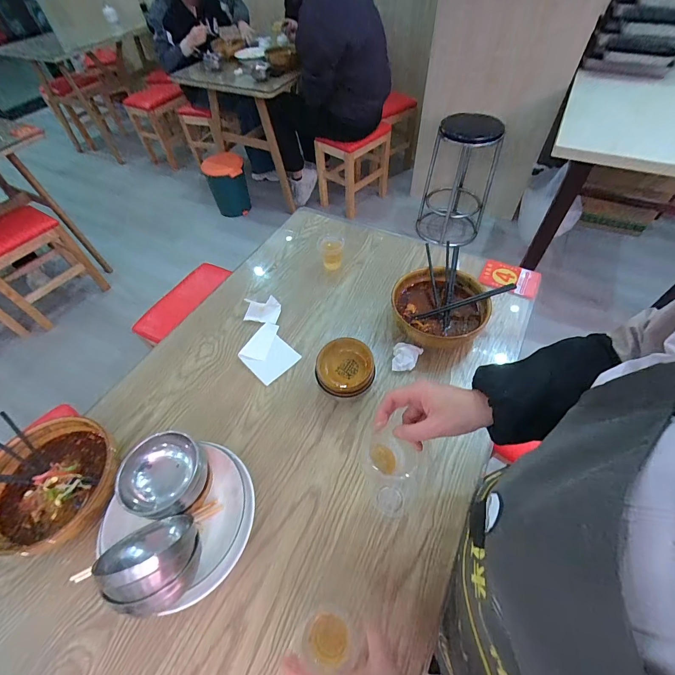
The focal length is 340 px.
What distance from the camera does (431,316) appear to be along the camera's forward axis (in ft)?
2.331

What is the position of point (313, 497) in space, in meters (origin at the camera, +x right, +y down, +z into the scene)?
(-0.039, 0.259, 0.544)

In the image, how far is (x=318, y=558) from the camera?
49.7cm

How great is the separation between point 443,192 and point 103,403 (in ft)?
6.591

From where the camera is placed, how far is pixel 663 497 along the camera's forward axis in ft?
0.565

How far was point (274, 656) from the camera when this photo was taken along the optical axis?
0.434 metres

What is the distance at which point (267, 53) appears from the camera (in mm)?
1712

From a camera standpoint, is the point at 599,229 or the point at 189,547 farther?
the point at 599,229

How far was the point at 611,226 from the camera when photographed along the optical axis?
1.982 meters

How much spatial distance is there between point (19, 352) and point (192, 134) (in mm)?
1768

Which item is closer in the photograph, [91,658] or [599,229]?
[91,658]

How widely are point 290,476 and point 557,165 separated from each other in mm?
1810

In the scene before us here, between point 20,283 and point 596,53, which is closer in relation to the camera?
point 596,53

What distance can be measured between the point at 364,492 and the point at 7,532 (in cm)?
54.2

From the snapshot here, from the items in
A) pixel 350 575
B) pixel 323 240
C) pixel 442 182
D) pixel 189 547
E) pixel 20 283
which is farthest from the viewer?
pixel 442 182

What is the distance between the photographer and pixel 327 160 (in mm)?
2325

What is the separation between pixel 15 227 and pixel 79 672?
6.142 ft

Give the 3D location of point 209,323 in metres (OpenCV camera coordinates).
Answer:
(-0.292, -0.031, 0.766)

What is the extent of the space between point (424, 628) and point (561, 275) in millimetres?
1797

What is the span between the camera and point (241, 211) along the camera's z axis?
88.00 inches

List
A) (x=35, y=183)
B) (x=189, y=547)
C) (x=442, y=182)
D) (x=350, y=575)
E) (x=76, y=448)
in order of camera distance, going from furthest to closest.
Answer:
(x=442, y=182) > (x=35, y=183) > (x=76, y=448) > (x=350, y=575) > (x=189, y=547)

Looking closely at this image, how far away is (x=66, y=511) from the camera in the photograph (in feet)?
1.714

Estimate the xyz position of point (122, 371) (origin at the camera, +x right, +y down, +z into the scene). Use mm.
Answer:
(-998, 157, 1562)
